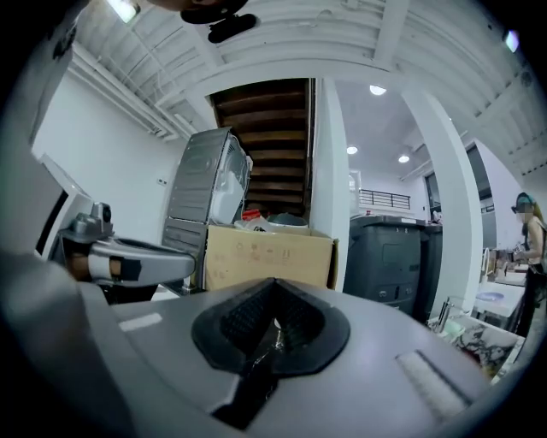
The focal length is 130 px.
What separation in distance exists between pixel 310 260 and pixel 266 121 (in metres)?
1.723

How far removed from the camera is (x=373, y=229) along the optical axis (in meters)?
0.694

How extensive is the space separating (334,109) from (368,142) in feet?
14.164

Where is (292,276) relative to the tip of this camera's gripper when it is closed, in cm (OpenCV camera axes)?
(6.8, 16.8, 33.5)

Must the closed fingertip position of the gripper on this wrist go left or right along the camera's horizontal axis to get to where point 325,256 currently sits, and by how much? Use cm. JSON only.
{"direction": "right", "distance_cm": 18.3}

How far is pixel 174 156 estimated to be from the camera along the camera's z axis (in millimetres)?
2117

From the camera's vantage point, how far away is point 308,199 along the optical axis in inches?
98.19

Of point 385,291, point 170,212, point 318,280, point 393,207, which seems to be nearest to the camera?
point 318,280

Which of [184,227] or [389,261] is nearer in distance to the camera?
[389,261]

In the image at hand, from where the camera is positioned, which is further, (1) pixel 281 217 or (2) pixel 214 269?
(1) pixel 281 217

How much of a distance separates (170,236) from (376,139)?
5593mm

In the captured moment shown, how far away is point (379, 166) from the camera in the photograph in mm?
4420

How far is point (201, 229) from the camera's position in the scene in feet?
2.715

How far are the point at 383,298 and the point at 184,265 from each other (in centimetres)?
98.2

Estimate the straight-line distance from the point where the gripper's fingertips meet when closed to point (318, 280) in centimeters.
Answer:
40.6

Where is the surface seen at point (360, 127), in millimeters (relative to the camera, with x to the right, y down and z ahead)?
(2586, -2702, 3092)

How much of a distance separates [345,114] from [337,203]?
12.649 ft

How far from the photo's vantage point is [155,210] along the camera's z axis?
6.319ft

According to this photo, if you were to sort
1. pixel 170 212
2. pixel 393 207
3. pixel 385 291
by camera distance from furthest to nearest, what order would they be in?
pixel 393 207
pixel 170 212
pixel 385 291

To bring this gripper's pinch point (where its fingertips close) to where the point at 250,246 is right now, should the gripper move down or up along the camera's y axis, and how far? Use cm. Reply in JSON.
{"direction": "down", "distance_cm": 6.3}

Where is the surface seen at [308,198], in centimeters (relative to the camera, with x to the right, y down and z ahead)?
(63.3, -35.2, 248.3)

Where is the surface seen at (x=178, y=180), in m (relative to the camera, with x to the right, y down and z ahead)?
(-0.853, -0.313, 0.951)

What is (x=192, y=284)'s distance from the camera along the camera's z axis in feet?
1.541

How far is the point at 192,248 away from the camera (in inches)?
32.47

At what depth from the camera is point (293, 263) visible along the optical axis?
0.444 meters

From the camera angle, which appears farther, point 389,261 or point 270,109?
point 270,109

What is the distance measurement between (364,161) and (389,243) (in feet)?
18.059
